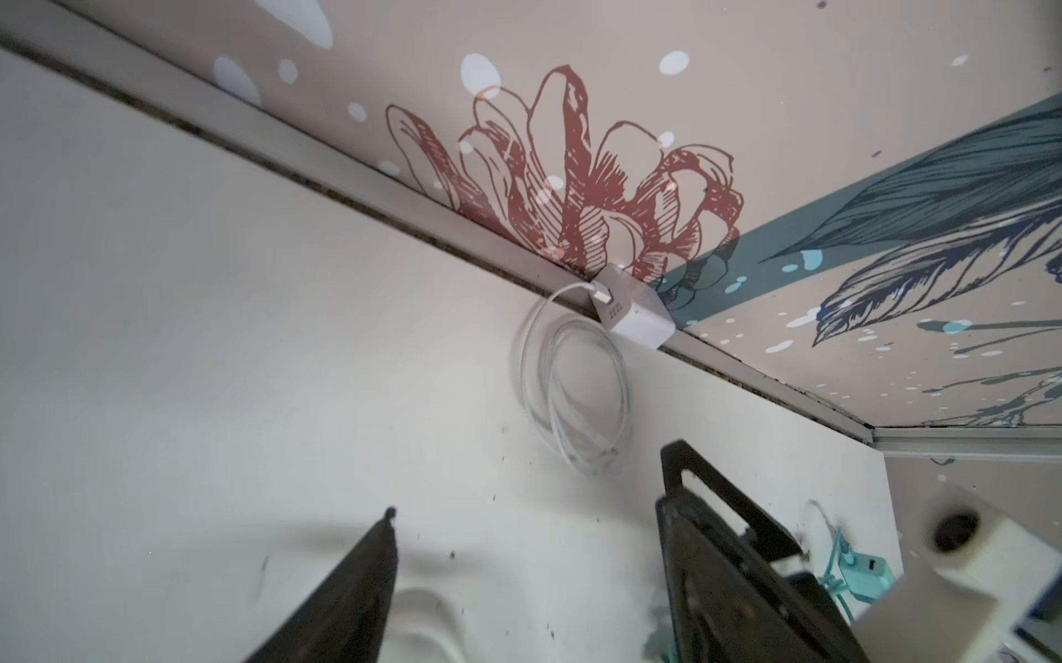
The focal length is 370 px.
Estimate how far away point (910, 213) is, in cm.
21.9
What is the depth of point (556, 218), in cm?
24.8
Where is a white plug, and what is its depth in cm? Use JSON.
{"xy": [632, 311], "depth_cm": 25.9}
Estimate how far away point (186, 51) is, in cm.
16.7
